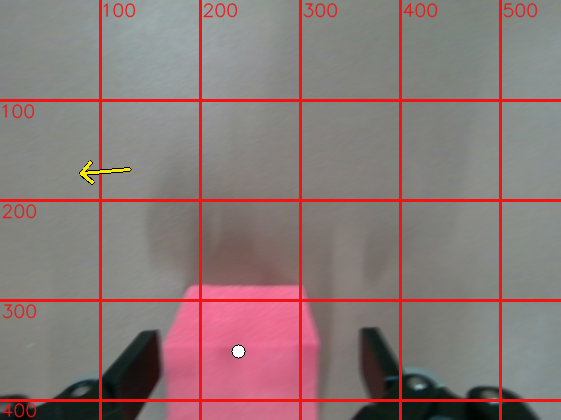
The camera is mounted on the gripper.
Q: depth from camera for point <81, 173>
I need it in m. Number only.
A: 0.166
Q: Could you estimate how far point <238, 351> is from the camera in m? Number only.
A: 0.121
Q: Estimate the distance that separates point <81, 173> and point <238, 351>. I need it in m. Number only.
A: 0.117
